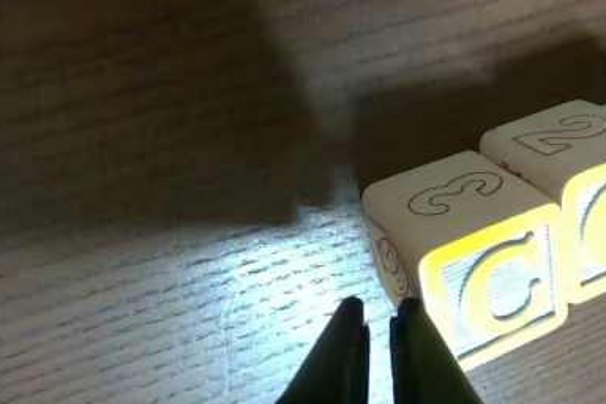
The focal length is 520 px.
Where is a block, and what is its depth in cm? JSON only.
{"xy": [469, 226], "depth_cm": 9.1}
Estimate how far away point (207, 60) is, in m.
0.094
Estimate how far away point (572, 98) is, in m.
0.125
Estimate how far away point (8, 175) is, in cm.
8.8
